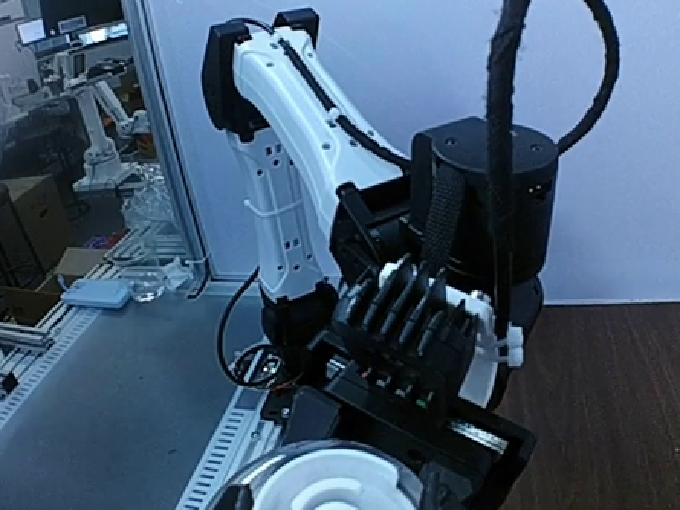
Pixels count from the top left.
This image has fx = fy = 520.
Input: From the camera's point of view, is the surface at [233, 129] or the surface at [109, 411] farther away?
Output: My answer is the surface at [109, 411].
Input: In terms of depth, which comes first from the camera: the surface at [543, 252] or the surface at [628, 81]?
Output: The surface at [543, 252] is closest.
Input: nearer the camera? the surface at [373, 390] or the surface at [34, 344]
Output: I'd say the surface at [373, 390].
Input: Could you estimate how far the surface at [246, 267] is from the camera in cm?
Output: Its depth is about 88.2 centimeters.
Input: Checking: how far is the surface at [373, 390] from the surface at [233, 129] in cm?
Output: I get 33.2 centimeters.
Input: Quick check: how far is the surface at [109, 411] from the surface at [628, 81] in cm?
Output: 82.4 centimeters
